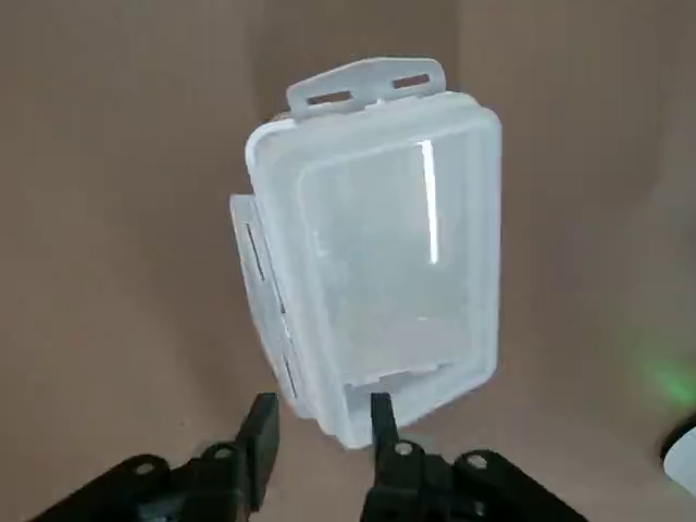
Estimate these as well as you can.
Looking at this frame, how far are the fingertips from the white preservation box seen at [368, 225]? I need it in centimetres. My estimate: 14.7 cm.
